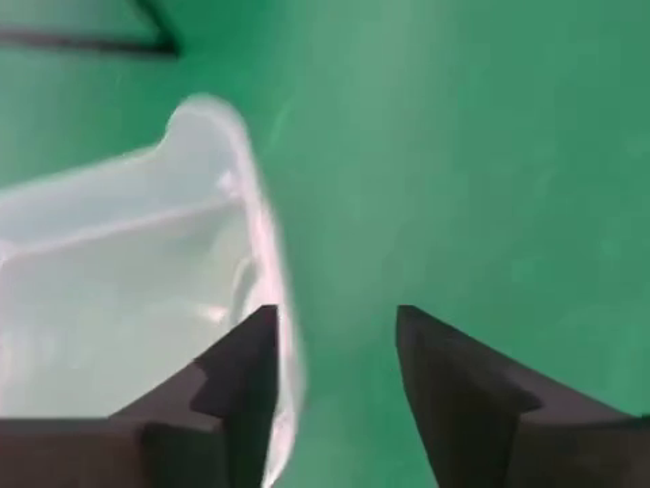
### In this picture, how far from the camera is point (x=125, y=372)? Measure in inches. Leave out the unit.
9.0

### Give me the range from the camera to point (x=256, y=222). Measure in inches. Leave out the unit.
9.4

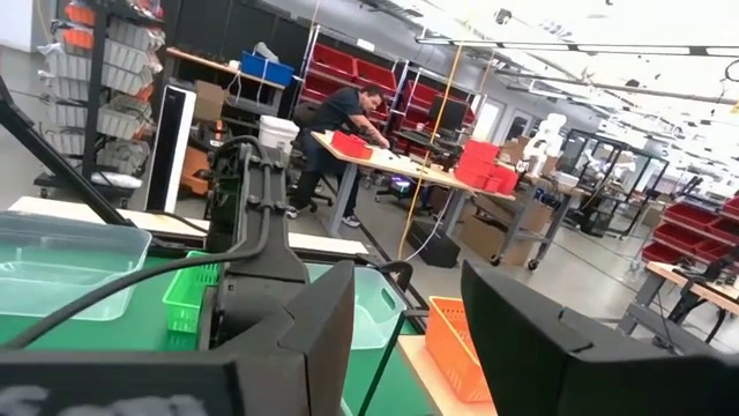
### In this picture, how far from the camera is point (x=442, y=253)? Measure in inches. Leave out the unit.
128.3

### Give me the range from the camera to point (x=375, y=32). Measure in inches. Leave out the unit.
183.7

